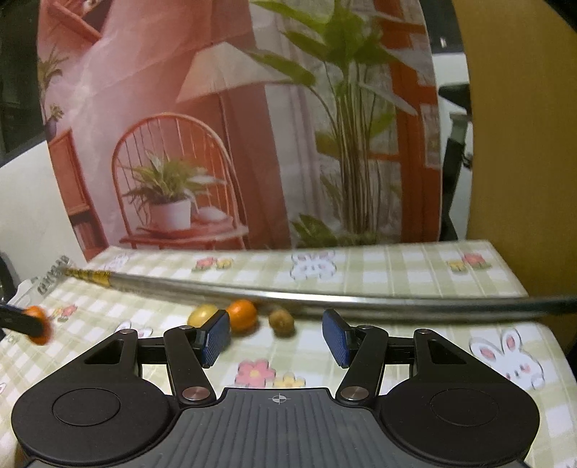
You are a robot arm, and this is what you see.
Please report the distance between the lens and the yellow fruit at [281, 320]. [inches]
11.3
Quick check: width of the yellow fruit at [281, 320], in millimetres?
25
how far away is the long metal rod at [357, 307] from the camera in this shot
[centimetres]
28.3
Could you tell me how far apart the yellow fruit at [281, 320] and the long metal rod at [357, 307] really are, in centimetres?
8.5
